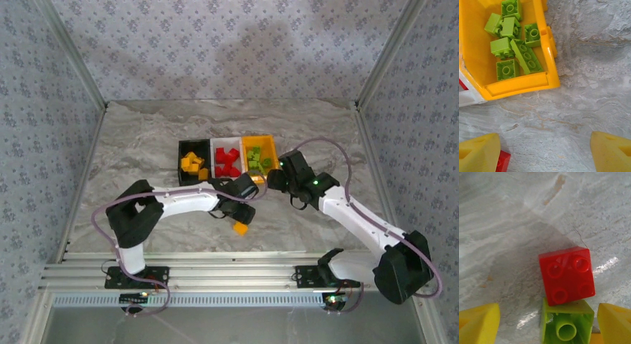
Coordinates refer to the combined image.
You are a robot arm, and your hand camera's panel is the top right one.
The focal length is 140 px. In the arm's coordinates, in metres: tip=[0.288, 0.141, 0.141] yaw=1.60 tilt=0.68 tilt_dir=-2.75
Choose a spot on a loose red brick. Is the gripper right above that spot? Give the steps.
Loose red brick: at (502, 161)
Spot straight below the gripper: (567, 123)
Error right in the picture ≈ -0.100 m
Error up in the picture ≈ -0.055 m
Picture right, in the arm's axes = (cos(yaw), sin(yaw)) = (cos(1.60), sin(1.60)) = (-0.029, 1.000)
Picture up, in the arm's axes = (-sin(yaw), cos(yaw)) = (-1.000, -0.029)
Move = error right × picture right + error up × picture up = -0.100 × (-0.029, 1.000) + (-0.055) × (-1.000, -0.029) = (0.058, -0.098) m
Goal = tip + move = (0.288, 0.141) + (0.058, -0.098) = (0.346, 0.043) m
Distance to move = √(0.058² + (-0.098)²) = 0.114 m
Lined up (within 0.02 m)? 0.114 ≥ 0.02, so no
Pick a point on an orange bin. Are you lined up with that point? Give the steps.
Orange bin: at (518, 84)
Spot straight below the gripper: (567, 123)
Error right in the picture ≈ -0.062 m
Error up in the picture ≈ 0.057 m
Picture right, in the arm's axes = (cos(yaw), sin(yaw)) = (cos(1.60), sin(1.60)) = (-0.029, 1.000)
Picture up, in the arm's axes = (-sin(yaw), cos(yaw)) = (-1.000, -0.029)
Move = error right × picture right + error up × picture up = -0.062 × (-0.029, 1.000) + 0.057 × (-1.000, -0.029) = (-0.055, -0.064) m
Goal = tip + move = (0.288, 0.141) + (-0.055, -0.064) = (0.233, 0.077) m
Distance to move = √((-0.055)² + (-0.064)²) = 0.084 m
Lined up (within 0.02 m)? 0.084 ≥ 0.02, so no
